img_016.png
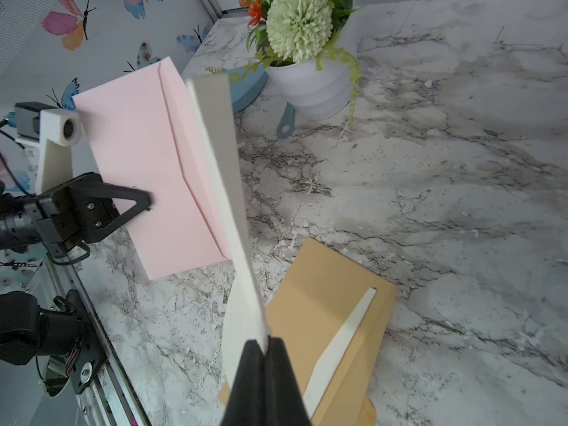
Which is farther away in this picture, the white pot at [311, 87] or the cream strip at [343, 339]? the white pot
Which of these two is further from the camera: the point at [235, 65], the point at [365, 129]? the point at [235, 65]
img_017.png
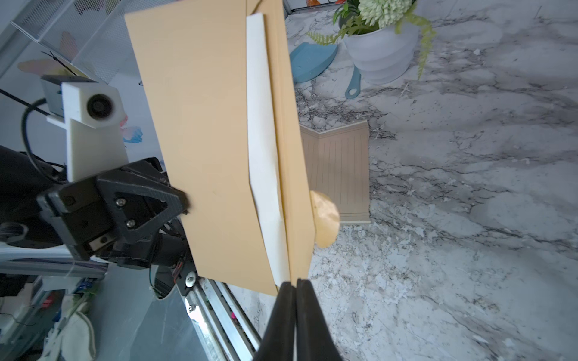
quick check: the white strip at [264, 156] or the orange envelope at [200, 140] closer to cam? the white strip
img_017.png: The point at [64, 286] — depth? about 27.7 inches
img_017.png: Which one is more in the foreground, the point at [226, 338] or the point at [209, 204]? the point at [209, 204]
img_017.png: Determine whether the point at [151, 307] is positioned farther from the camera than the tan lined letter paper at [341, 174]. yep
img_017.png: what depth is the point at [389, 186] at about 12.4 inches
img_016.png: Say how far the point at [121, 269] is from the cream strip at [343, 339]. about 16.7 inches
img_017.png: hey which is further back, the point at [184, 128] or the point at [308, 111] the point at [308, 111]
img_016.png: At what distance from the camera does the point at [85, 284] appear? about 19.3 inches
